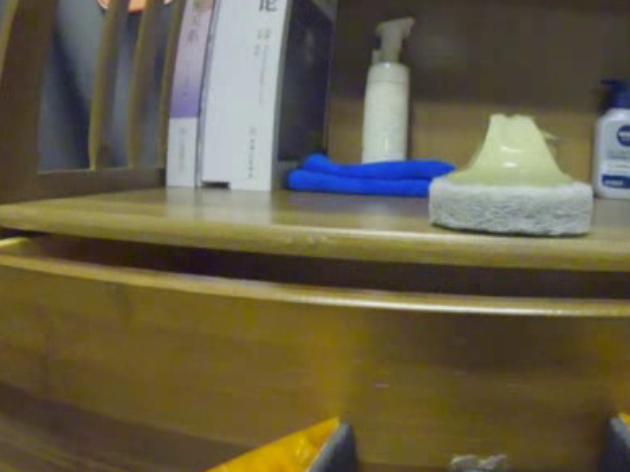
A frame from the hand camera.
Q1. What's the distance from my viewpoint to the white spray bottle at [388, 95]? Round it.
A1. 50cm

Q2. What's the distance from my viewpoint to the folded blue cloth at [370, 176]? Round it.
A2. 42cm

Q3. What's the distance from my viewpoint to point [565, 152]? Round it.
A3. 51cm

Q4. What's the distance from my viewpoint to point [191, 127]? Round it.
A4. 44cm

